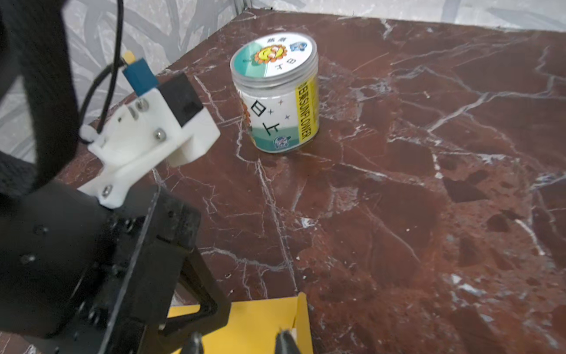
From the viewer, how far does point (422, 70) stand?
380 millimetres

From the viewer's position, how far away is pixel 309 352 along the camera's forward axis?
0.192 meters

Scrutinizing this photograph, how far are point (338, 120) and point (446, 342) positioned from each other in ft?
0.699

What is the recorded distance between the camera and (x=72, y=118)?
0.071 meters

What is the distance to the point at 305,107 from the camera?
0.963 ft

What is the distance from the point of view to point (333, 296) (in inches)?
8.62

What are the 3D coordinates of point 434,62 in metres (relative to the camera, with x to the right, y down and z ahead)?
(0.177, -0.128, 0.387)

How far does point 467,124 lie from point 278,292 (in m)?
0.238

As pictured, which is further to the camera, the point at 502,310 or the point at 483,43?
the point at 483,43

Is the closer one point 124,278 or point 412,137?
point 124,278

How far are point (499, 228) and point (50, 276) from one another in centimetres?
28.0

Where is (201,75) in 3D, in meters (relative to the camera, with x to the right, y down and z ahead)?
(-0.133, -0.151, 0.454)

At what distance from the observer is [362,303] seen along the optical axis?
215 mm

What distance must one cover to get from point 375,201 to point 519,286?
0.100m

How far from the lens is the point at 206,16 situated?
1.928 ft

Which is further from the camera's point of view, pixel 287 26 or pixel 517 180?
pixel 287 26

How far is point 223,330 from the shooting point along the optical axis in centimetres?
20.7
